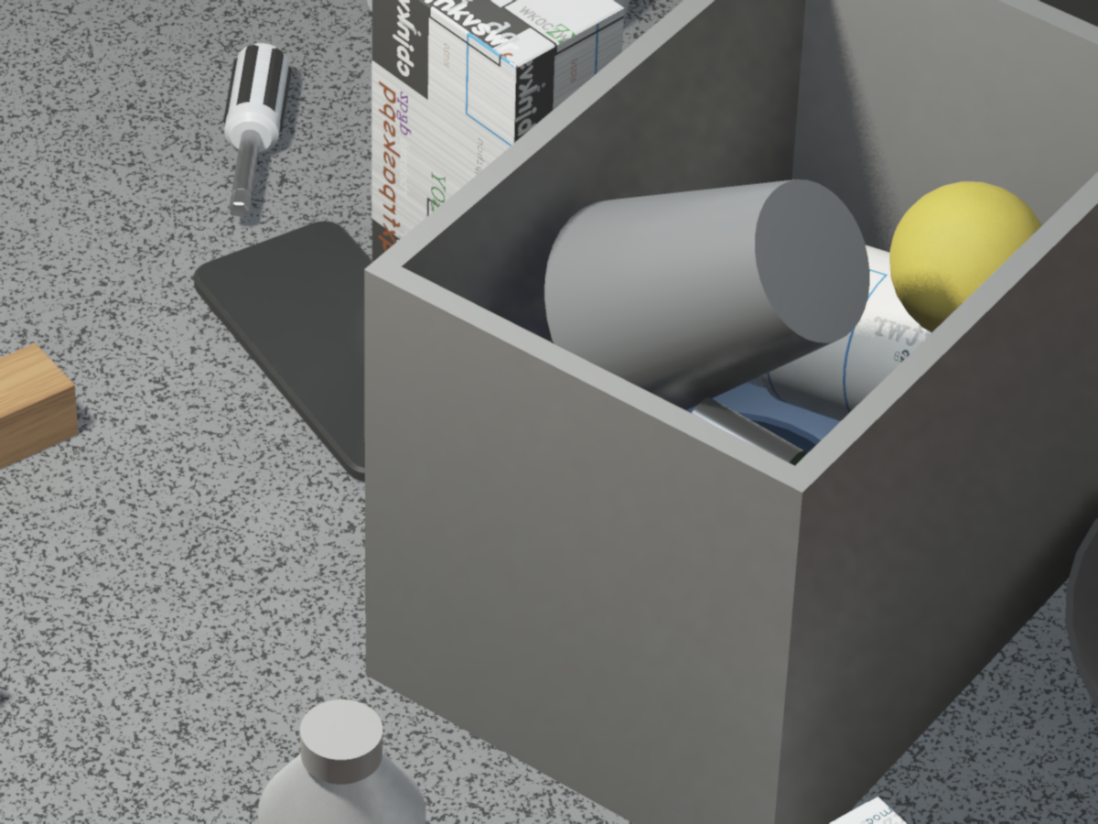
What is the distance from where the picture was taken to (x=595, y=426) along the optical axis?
174.4 cm

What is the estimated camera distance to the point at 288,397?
6.698 ft

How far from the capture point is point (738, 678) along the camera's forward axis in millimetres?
1775

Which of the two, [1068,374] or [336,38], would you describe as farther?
[336,38]

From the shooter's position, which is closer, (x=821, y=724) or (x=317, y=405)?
(x=821, y=724)

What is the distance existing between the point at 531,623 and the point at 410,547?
2.36 inches

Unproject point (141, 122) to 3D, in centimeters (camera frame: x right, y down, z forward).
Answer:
(-19.0, -13.5, 218.5)

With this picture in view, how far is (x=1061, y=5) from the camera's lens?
88.66 inches

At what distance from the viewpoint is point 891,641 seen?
6.016ft

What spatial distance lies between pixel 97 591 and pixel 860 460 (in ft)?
1.264

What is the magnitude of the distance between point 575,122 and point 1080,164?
0.225 m

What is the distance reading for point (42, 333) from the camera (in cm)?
207.5

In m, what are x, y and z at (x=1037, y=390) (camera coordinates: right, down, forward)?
(0.192, -0.008, 1.849)

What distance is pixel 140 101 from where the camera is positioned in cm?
219.7

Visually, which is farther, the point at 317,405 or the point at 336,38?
the point at 336,38

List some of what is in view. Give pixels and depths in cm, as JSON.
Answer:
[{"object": "cup", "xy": [706, 285], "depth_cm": 179.0}, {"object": "ball", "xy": [954, 246], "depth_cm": 186.0}]

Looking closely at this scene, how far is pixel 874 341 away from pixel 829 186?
0.126 m

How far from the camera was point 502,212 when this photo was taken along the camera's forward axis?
1.829 meters
